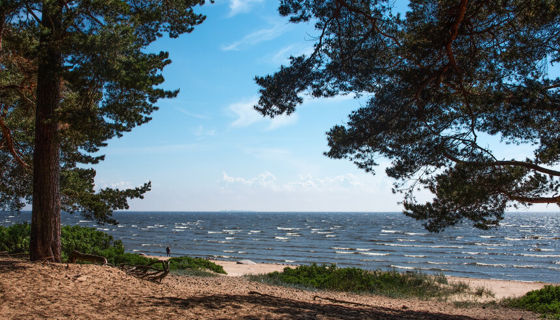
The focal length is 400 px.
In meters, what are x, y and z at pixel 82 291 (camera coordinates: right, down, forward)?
(-3.02, 2.02, 6.11)

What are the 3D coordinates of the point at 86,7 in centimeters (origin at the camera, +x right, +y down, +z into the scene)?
(-370, -292, 755)

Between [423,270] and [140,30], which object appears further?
[423,270]

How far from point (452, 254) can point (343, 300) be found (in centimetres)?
3638

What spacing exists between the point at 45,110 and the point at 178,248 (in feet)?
123

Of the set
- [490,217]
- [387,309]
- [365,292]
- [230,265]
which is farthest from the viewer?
[230,265]

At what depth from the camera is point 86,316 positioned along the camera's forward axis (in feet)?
16.7

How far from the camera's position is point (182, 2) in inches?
343

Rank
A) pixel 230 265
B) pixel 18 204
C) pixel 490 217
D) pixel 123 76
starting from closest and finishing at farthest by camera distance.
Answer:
pixel 123 76, pixel 490 217, pixel 18 204, pixel 230 265

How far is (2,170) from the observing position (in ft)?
44.0

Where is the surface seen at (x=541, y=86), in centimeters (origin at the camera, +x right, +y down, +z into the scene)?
(486, -137, 768)

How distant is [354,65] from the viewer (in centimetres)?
819

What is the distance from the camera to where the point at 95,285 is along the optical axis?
21.3 feet

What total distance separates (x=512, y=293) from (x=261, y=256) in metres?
23.8

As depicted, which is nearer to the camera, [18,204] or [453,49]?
[453,49]

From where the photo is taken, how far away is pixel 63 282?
633 cm

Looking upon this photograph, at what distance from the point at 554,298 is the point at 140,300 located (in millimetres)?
11995

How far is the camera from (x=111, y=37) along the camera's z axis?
691cm

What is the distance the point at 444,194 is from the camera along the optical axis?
9.02 metres

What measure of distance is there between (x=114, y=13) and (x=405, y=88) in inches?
230

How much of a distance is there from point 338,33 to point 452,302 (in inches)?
310

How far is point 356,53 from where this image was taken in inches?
319

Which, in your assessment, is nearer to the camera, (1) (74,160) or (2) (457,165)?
(2) (457,165)
